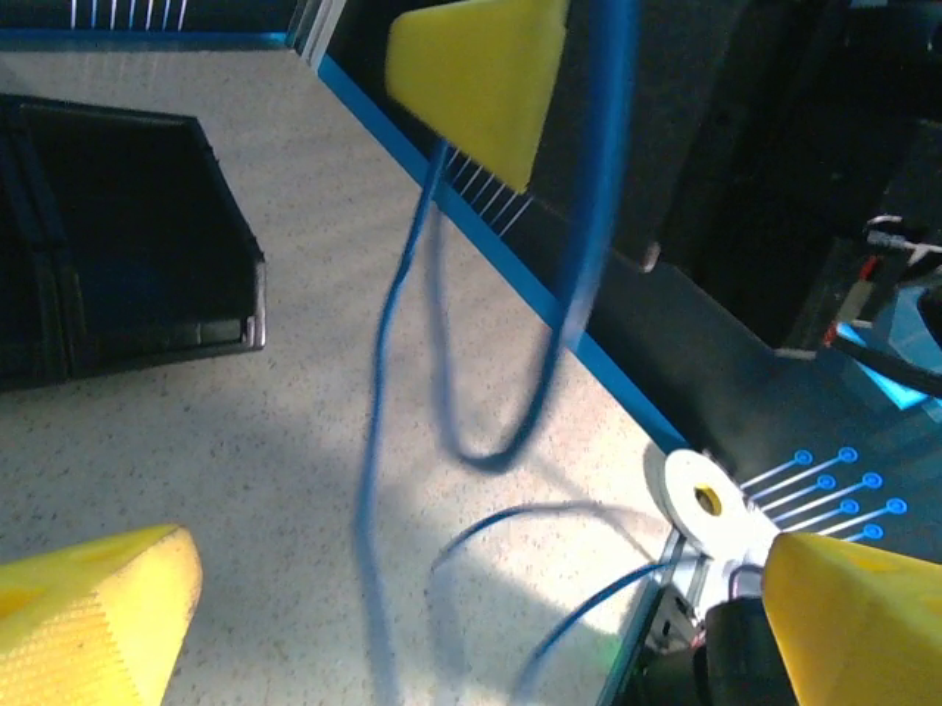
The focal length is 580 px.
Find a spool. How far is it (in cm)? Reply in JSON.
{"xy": [704, 503], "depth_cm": 63.9}
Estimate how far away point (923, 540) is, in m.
0.61
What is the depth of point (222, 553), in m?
0.35
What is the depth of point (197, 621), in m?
0.32
